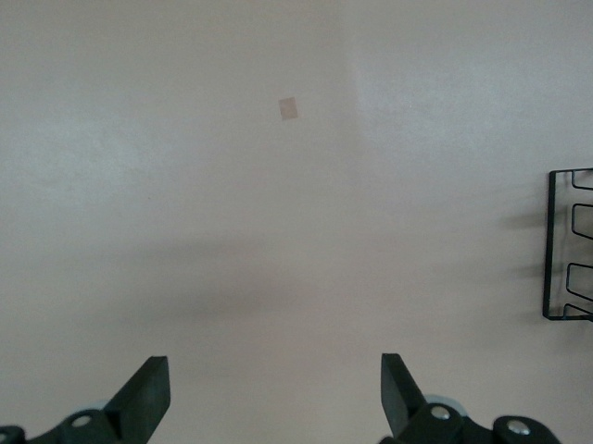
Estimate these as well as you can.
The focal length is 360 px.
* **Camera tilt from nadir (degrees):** 8
